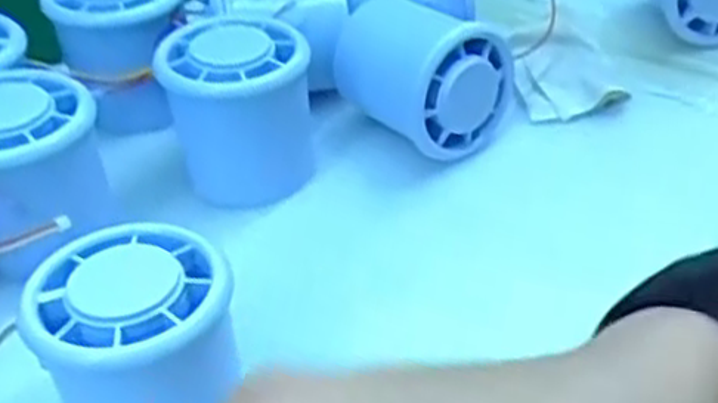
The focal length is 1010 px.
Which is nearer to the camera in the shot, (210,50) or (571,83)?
(210,50)

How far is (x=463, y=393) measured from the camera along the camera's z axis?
0.544 feet

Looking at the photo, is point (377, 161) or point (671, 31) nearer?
point (377, 161)

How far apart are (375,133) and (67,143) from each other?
0.126 m

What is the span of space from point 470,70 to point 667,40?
0.433 ft

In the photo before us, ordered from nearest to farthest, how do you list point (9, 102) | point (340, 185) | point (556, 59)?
point (9, 102) → point (340, 185) → point (556, 59)

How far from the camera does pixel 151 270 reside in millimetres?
294

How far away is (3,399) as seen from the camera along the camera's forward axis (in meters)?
0.327

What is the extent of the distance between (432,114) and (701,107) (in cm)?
13.5

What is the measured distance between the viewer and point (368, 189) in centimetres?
40.9

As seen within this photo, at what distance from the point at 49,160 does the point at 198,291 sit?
3.68 inches

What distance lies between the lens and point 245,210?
0.402 metres

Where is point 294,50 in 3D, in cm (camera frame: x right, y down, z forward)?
(-2.3, -5.7, 39.1)

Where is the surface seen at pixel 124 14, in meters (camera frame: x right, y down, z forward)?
(-0.091, -0.074, 0.420)

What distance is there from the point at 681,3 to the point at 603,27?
42mm

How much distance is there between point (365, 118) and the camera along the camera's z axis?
0.431 m

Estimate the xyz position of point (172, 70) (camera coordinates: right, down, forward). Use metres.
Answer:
(-0.066, -0.047, 0.381)

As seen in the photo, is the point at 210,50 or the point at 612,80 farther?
the point at 612,80

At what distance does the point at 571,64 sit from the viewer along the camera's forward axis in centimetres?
45.2

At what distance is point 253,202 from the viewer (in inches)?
15.92

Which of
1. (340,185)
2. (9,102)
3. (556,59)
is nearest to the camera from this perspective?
(9,102)

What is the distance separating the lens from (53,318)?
0.292m

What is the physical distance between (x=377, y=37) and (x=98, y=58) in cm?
11.4
